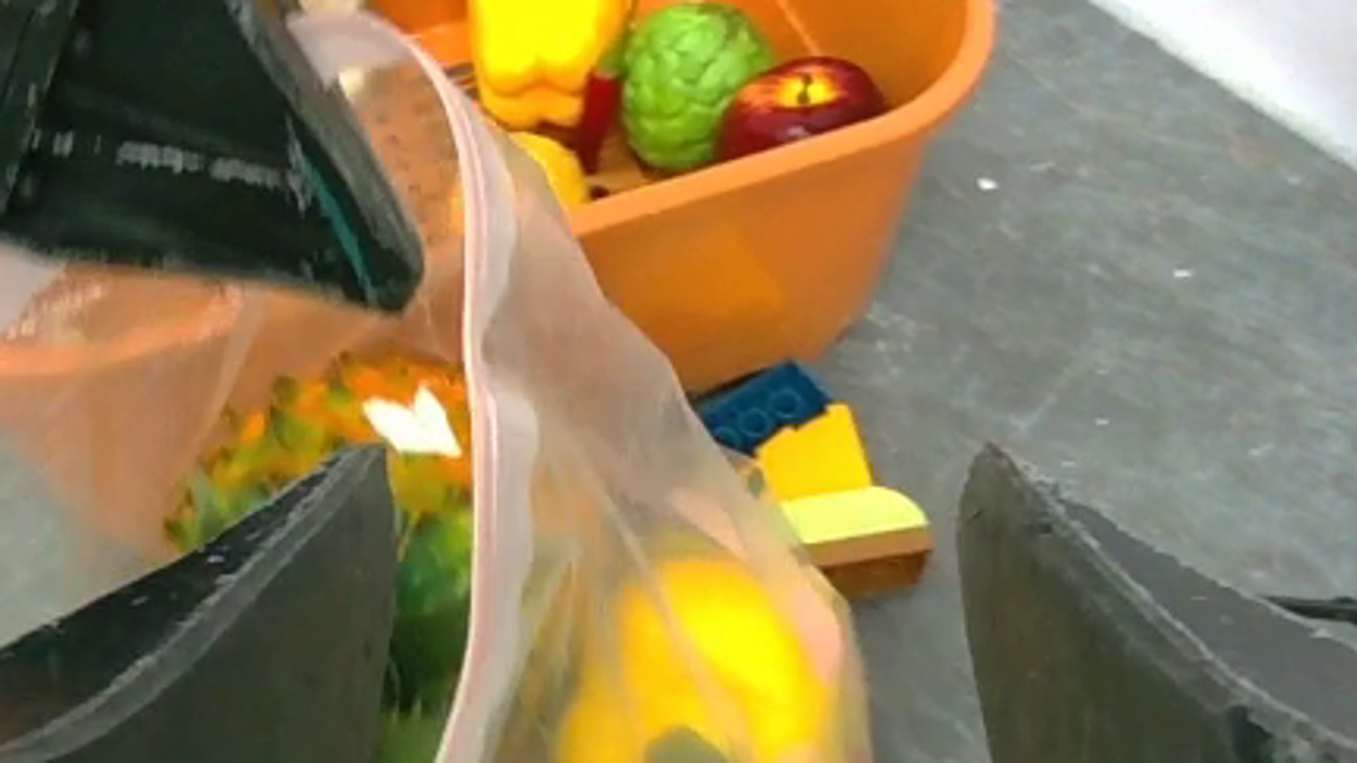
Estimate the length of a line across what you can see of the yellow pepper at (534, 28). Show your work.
Physical span ≈ 6.6 cm
Endpoints: (469, 28), (620, 28)
Span in the image = 620 - 469 = 151 px
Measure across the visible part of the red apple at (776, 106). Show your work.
Physical span ≈ 5.9 cm
Endpoints: (724, 121), (872, 79)
Span in the image = √((872 - 724)² + (121 - 79)²) = 154 px
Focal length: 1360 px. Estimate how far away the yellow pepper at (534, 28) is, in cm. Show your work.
Depth = focal length × physical span / span in the image = 1360 × 6.6 / 151 = 59.4 cm
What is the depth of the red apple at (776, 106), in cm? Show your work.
Depth = focal length × physical span / span in the image = 1360 × 5.9 / 154 = 52.1 cm
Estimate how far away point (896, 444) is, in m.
0.56
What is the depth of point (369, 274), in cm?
26.1
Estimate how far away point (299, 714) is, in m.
0.11
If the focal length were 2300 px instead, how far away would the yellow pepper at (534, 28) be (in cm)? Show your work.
Depth = focal length × physical span / span in the image = 2300 × 6.6 / 151 = 100.5 cm
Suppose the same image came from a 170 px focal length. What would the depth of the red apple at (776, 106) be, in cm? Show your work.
Depth = focal length × physical span / span in the image = 170 × 5.9 / 154 = 6.5 cm
